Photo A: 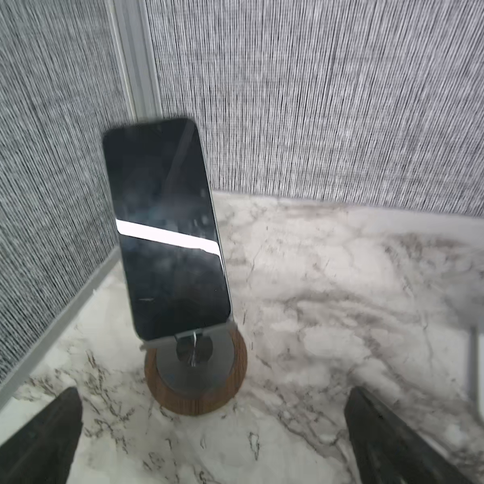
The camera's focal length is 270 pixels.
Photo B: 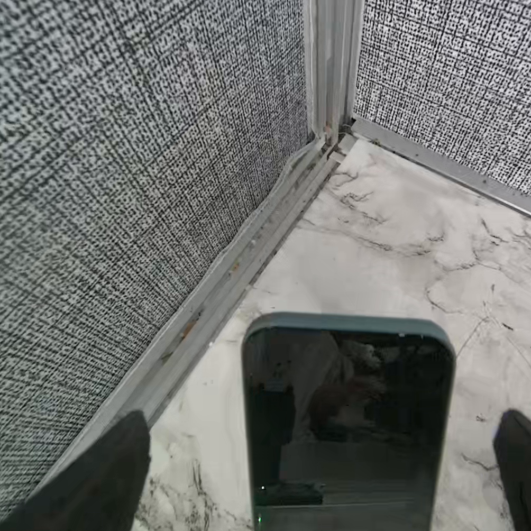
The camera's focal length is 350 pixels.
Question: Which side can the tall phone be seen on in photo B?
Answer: right

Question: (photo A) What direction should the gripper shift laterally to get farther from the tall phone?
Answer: right

